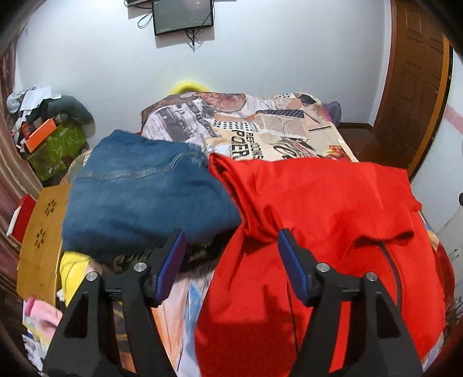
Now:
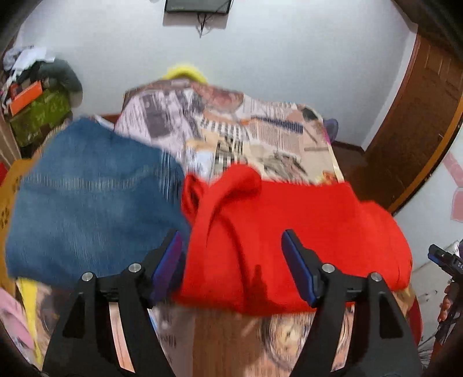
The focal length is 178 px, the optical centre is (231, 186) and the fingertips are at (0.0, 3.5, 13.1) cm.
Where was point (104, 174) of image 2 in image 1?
[145, 165]
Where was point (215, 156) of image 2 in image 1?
[231, 147]
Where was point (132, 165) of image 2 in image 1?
[168, 156]
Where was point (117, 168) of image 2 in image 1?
[155, 160]
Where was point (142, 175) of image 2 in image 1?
[178, 159]
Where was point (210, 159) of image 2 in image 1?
[228, 149]
